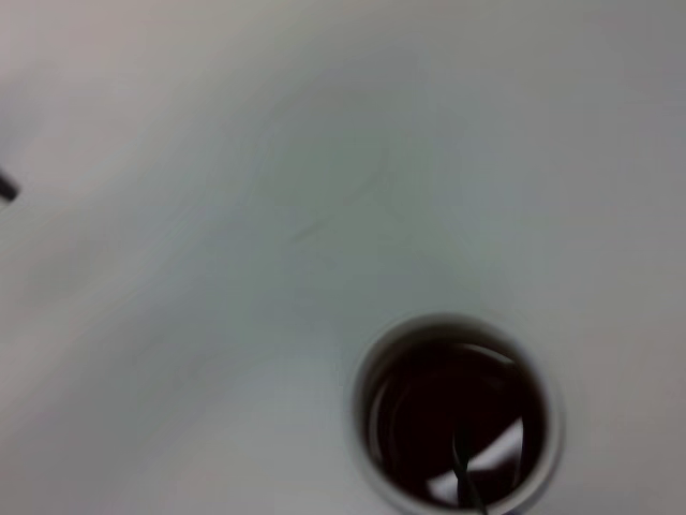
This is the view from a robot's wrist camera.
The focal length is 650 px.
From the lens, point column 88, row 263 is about 15.2 inches away.
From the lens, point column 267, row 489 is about 12.8 inches away.
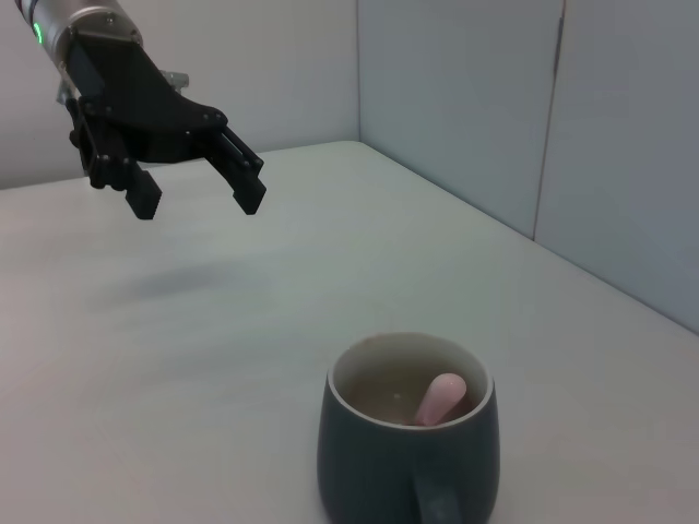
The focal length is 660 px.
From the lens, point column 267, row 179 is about 32.0 inches away.
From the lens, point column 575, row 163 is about 22.4 inches away.
